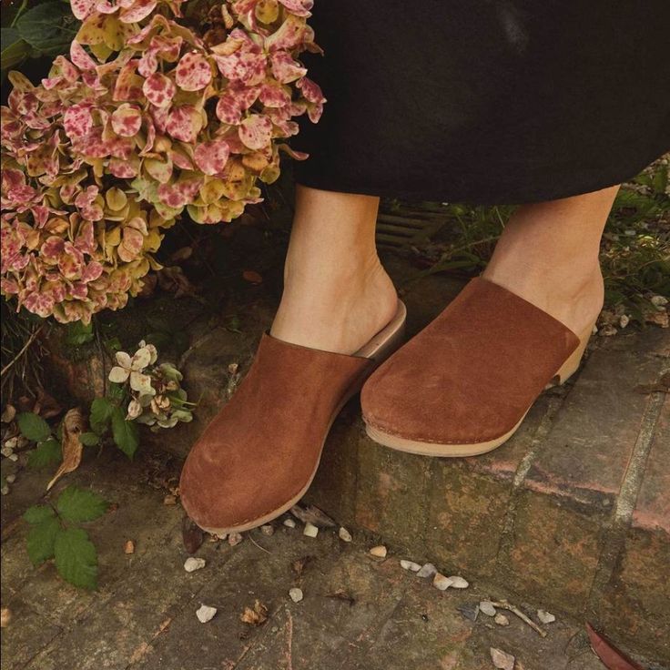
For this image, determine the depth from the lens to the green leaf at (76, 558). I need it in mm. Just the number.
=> 946
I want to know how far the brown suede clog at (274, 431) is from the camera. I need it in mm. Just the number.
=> 936
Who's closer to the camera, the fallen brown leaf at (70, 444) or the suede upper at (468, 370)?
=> suede upper
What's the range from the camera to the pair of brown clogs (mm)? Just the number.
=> 920
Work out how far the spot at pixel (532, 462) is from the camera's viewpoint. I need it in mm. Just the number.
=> 931
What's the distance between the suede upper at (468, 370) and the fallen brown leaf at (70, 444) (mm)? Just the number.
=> 383
